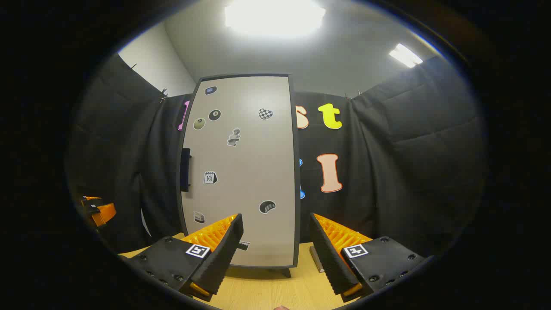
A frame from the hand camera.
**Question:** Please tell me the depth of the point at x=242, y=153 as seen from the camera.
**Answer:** 382 millimeters.

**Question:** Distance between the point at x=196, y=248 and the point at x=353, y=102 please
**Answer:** 1201 millimeters.

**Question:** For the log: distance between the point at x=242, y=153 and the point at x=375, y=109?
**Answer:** 891 millimeters.

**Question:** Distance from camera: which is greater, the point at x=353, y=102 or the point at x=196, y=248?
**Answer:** The point at x=353, y=102.

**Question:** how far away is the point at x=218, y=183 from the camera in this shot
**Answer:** 363 millimeters.

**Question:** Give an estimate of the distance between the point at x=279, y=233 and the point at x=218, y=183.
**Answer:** 241 millimeters.

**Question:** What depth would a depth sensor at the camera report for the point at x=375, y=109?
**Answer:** 692 millimeters.

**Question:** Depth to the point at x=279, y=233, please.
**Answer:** 345 millimeters.

